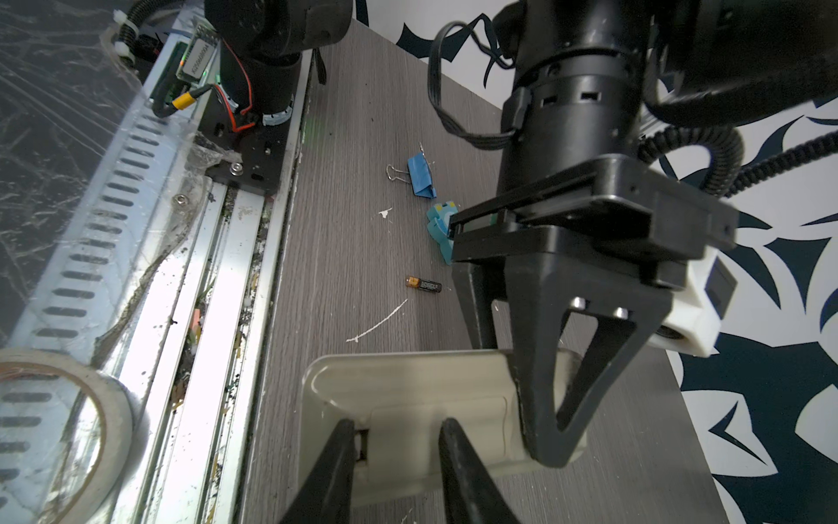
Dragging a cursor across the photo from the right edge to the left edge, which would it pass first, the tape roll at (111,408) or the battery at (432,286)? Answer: the battery
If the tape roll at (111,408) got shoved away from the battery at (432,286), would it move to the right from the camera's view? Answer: no
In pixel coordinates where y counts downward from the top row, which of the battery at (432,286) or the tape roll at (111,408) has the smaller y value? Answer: the battery
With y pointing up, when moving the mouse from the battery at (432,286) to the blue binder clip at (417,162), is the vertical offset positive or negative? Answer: positive
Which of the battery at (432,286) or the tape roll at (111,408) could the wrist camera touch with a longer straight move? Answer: the battery
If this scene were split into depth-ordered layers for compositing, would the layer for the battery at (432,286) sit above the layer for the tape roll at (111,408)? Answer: no
